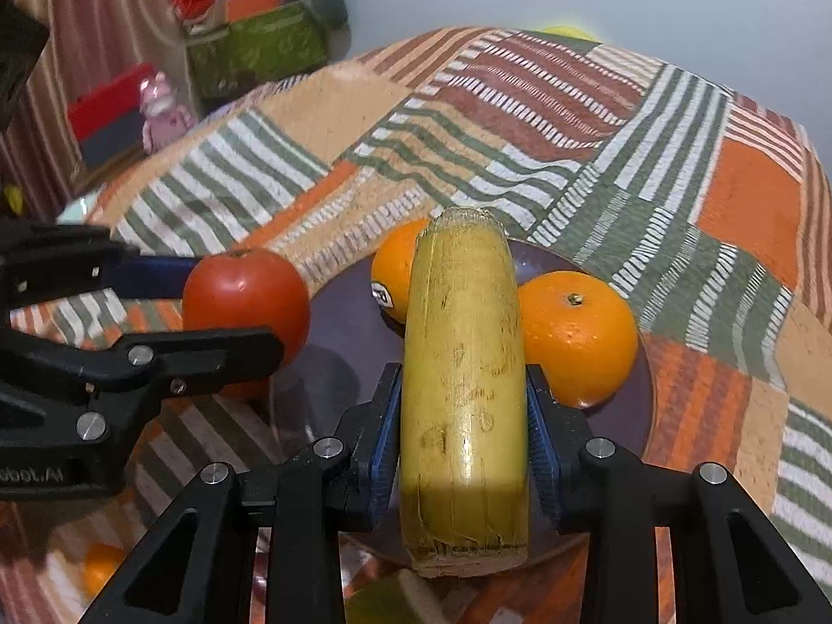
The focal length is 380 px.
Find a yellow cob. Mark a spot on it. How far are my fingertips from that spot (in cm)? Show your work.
Where the fingertips would meet: pixel (462, 388), depth: about 12.9 cm
Yellow cob: pixel (465, 489), depth: about 7.8 cm
Forward = object depth - fingertip depth = 7.8 - 12.9 = -5.1 cm
Right of the fingertips: about 0.0 cm
Down from the fingertips: about 1.0 cm
Total distance = sqrt(forward^2 + right^2 + down^2) = sqrt((-5.1)^2 + 0.0^2 + 1.0^2) = 5.2 cm
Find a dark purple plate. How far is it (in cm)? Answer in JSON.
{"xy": [334, 374], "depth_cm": 18.7}
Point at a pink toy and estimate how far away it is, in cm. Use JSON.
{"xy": [168, 119], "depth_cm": 63.7}
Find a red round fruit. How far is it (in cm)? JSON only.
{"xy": [238, 287], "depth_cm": 10.8}
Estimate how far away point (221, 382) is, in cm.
8.9
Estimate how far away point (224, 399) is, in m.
0.173
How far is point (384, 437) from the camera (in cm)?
8.3
